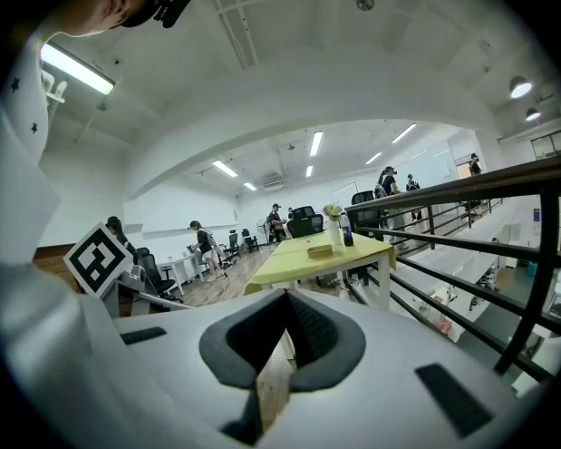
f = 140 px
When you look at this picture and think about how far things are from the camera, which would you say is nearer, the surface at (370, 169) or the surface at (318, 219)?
the surface at (318, 219)
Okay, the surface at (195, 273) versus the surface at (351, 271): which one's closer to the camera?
the surface at (351, 271)
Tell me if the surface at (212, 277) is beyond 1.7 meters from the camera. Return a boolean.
true
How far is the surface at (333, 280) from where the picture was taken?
1.81 meters
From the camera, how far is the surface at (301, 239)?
1.72 meters
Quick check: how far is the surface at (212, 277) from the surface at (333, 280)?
3.12 meters
